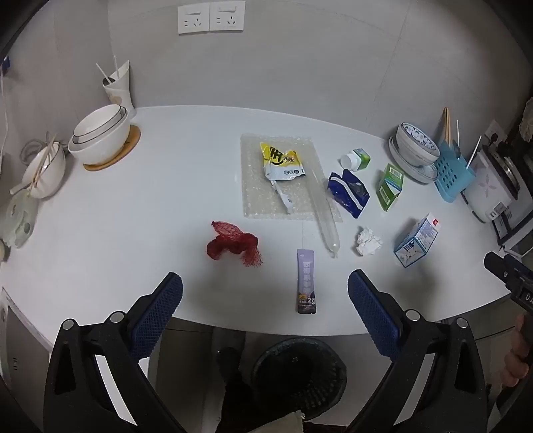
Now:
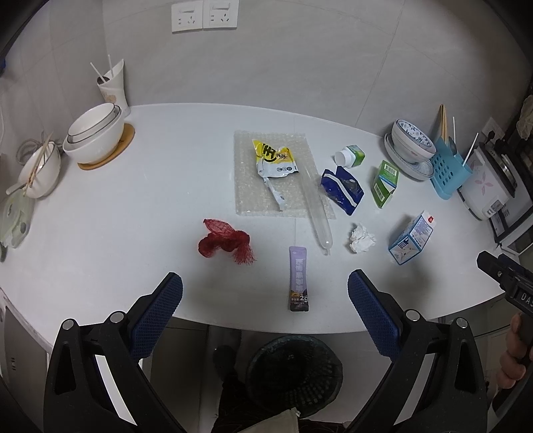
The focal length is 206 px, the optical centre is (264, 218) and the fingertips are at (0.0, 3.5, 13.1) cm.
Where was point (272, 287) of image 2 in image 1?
[280, 290]
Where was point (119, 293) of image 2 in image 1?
[124, 294]
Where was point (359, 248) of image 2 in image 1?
[366, 250]
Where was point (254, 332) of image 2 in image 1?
[260, 334]
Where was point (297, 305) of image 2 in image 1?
[304, 307]
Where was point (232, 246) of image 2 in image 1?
[240, 249]
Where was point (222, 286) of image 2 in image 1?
[230, 289]
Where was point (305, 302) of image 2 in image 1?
[313, 304]
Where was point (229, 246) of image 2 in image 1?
[237, 248]
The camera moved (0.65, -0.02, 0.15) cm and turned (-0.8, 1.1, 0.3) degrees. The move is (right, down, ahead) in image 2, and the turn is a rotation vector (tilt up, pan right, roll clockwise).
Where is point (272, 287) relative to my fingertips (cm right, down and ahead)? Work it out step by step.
Match in image 1: (280, 290)
Lens distortion: small
Without the rotation = (280, 290) rotated by (0.8, -1.1, -0.3) degrees = (276, 287)
Disparity in x = 276 - 272 = 4 px, too small to triangulate
Depth ≈ 28.4 cm
Right of the camera ≈ 1.2 cm
Down from the camera ≈ 9.9 cm
Offset = (right, down, depth) - fingertips = (1.2, 9.9, 28.4) - (0.0, 3.5, 13.1) = (1.2, 6.4, 15.3) cm
Between the fingers? no
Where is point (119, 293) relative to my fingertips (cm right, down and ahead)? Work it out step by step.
Match in image 1: (124, 294)
Lens distortion: too large to triangulate
Depth ≈ 24.3 cm
Right of the camera ≈ -22.5 cm
Down from the camera ≈ 11.5 cm
Offset = (right, down, depth) - fingertips = (-22.5, 11.5, 24.3) - (0.0, 3.5, 13.1) = (-22.5, 8.0, 11.2) cm
Between the fingers? no
